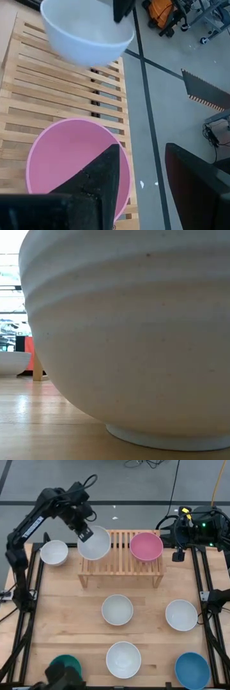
**Question:** If you measured straight from the spot at (74, 34) to the spot at (159, 154) with a ruler, what would you get in mm? Tell me briefly.
**Answer:** It comes to 1747mm.

**Question:** Need depth of the pink bowl at (76, 159) from the camera. Answer in mm. Tell me briefly.
**Answer:** I'd estimate 311mm.

**Question:** which is nearer, the spot at (177, 109) or the spot at (74, 34)
Tell me briefly.
**Answer:** The spot at (74, 34).

**Question:** Give me the depth of the spot at (82, 89). Answer in mm. Tell me briefly.
**Answer:** Approximately 424mm.

**Question:** When you look at this picture and think about how far things are from the camera, which would you say is nearer, the spot at (176, 91) or the spot at (159, 154)? Tell me briefly.
**Answer:** The spot at (159, 154) is closest.

**Question:** The spot at (162, 70) — depth in mm? Tell me briefly.
**Answer:** About 2595mm.

